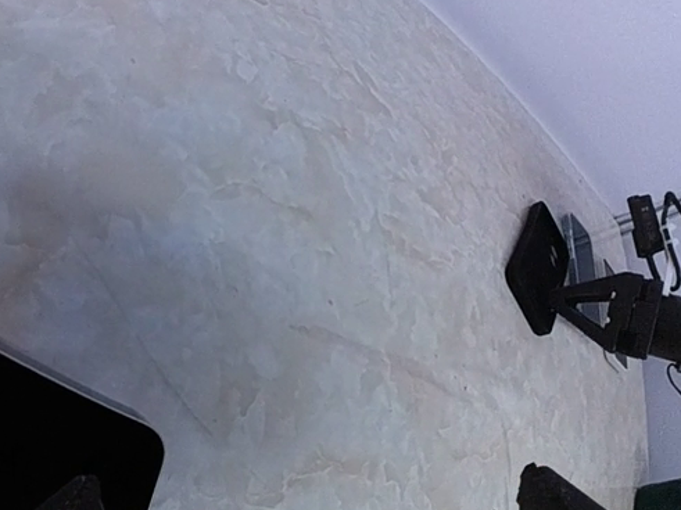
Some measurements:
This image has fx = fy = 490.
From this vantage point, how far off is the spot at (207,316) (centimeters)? 20.2 cm.
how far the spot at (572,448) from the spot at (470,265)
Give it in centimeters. 22.2 cm.
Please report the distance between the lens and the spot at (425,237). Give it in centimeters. 33.4 cm.
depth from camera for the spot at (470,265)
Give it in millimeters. 367 mm.
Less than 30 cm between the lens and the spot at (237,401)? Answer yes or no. Yes.
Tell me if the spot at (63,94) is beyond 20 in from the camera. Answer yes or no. No.
